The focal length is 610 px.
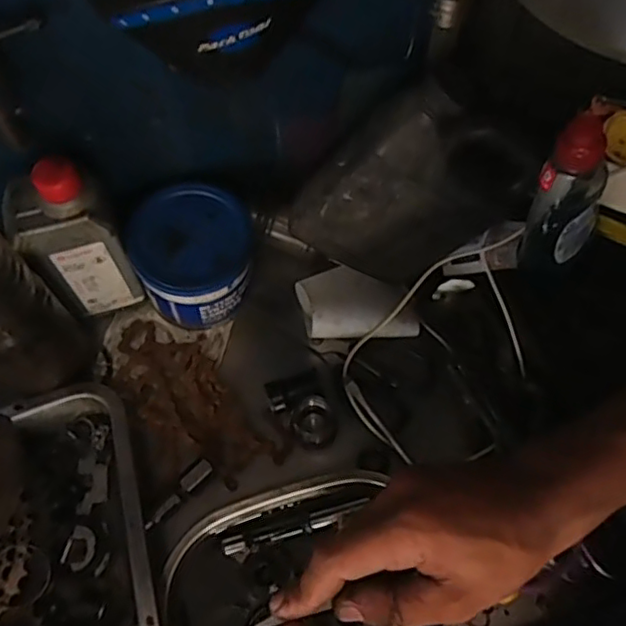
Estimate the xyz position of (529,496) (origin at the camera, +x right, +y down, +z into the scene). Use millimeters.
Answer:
(116, 99, 327)

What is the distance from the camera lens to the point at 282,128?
52.6 centimetres

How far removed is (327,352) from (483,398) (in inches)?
5.67

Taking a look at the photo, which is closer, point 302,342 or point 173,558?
point 173,558

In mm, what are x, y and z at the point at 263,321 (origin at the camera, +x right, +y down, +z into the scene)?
(-47, 8, 576)

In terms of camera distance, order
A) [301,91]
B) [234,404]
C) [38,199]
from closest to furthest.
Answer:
[38,199]
[301,91]
[234,404]

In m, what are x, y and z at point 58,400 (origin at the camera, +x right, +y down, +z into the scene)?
(-0.209, 0.072, 0.498)

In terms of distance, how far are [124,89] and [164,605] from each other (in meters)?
0.380

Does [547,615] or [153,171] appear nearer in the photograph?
[547,615]

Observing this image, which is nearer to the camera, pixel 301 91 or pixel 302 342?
pixel 301 91

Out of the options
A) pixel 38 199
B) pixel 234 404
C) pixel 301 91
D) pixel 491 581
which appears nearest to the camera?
pixel 491 581

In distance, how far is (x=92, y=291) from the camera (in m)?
0.529

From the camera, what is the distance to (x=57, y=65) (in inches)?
16.04

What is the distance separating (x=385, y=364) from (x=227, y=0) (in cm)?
32.6

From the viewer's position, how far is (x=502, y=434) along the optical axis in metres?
0.498

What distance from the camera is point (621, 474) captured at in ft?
1.092

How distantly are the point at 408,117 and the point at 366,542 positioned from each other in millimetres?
280

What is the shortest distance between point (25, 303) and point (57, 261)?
2.32 inches

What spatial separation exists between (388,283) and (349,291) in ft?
0.144

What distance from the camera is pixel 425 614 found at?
313 mm

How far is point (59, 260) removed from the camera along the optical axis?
47.6cm

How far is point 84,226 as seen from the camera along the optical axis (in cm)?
44.8

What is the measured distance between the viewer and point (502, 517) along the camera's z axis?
12.31 inches
